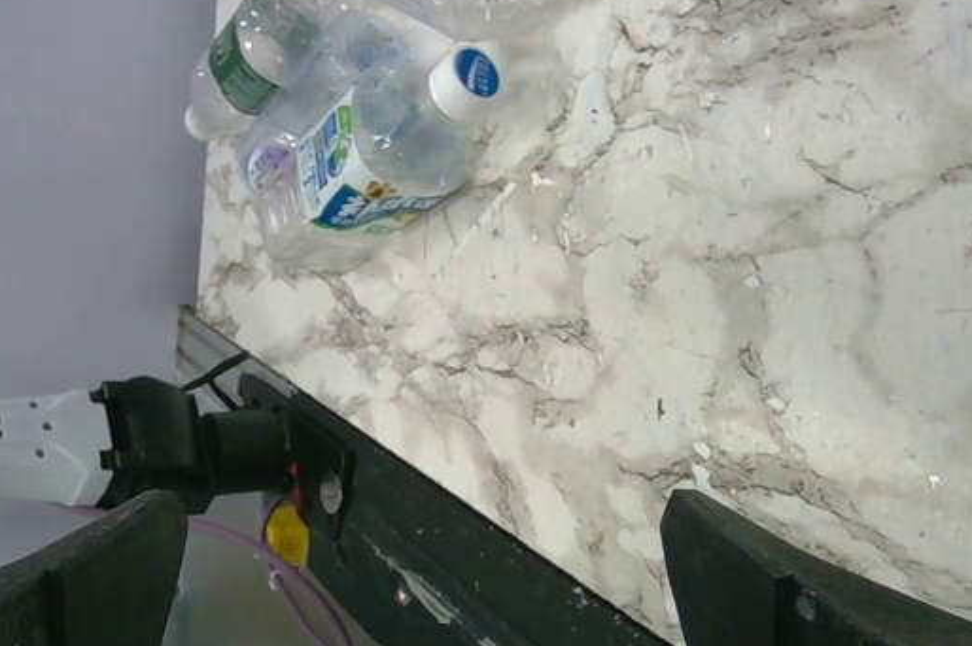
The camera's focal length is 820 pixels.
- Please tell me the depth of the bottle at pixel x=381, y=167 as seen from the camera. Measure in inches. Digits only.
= 16.1
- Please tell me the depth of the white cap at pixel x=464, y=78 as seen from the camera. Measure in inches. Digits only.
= 14.7
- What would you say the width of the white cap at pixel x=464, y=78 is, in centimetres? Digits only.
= 3.5
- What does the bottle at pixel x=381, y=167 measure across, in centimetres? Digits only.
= 7.2
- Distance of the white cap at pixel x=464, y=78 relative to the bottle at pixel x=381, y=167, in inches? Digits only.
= 2.5
